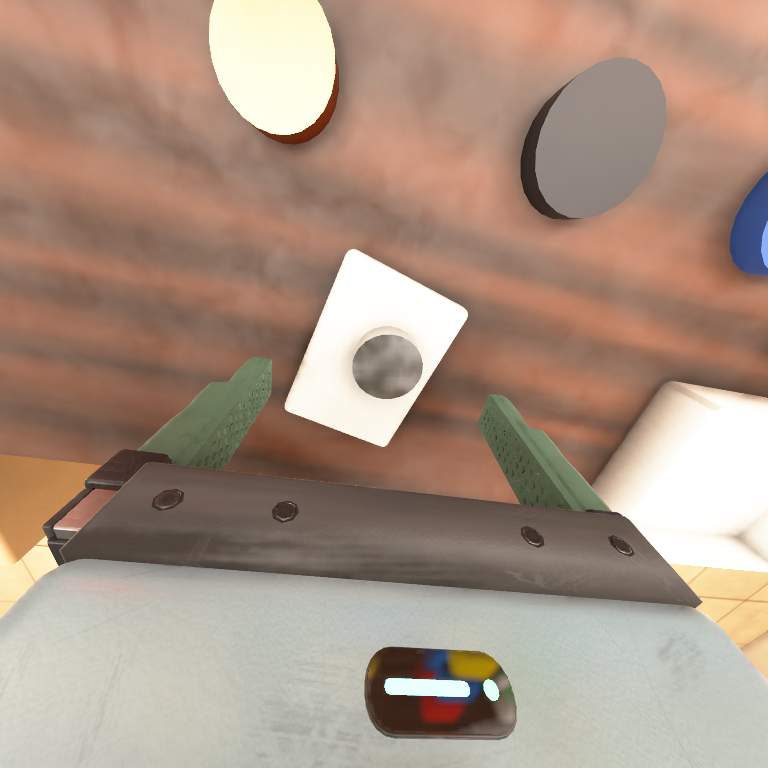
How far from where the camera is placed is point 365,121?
0.12 meters

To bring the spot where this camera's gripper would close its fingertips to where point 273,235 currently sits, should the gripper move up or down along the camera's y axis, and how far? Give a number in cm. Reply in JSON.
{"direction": "up", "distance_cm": 7.7}

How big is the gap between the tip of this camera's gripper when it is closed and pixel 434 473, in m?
0.10

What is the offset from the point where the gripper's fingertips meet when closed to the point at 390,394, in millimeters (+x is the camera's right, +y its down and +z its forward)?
(5, 1, 4)

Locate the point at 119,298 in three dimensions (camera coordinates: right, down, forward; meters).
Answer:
(-0.139, -0.045, 0.154)

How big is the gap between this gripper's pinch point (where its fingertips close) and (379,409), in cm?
2.6

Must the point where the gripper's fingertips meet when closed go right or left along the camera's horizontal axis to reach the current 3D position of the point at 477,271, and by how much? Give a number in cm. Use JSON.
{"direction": "right", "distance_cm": 5.0}

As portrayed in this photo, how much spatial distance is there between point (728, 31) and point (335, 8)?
0.507 feet

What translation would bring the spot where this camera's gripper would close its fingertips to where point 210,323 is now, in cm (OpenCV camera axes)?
(-9.4, -3.8, 0.9)

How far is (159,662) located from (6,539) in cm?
72.2

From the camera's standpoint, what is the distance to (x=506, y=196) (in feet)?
0.46

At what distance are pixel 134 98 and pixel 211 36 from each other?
4.5 centimetres

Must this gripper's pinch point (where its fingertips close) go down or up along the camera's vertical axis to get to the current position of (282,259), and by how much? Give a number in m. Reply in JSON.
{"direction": "up", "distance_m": 0.068}

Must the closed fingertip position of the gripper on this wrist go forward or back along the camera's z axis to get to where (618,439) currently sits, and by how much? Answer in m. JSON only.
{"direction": "forward", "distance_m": 0.057}

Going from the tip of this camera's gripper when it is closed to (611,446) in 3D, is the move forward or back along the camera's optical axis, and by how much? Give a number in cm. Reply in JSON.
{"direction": "forward", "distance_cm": 6.0}

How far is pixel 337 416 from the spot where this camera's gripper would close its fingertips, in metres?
0.04

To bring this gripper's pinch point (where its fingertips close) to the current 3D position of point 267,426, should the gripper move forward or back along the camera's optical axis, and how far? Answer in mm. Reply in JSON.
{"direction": "forward", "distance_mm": 41}

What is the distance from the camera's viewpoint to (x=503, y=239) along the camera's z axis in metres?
0.15

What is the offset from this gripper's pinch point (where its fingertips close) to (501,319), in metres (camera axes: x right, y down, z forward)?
(0.068, -0.042, 0.014)

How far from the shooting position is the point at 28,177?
0.425 ft
